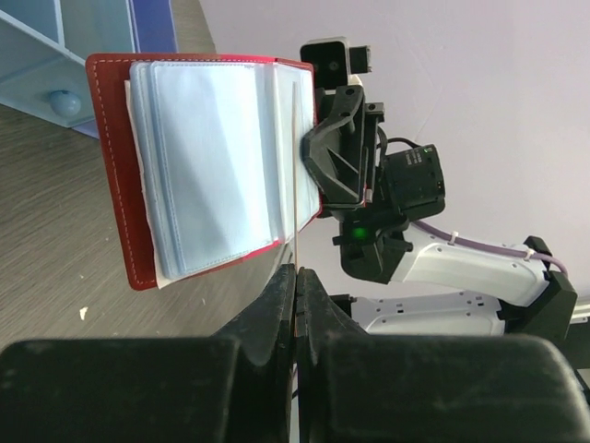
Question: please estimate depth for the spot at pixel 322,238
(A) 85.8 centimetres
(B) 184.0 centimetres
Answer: A

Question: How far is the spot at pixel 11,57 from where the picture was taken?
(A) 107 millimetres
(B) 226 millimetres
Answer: B

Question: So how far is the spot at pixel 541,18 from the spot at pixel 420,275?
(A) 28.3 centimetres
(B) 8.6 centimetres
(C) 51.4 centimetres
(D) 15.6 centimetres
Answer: C

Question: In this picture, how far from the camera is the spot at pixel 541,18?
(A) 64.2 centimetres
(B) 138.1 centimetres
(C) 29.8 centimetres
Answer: A

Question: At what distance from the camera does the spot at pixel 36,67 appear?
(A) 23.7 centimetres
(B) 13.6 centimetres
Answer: A

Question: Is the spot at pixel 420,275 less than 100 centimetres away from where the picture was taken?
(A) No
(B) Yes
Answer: B

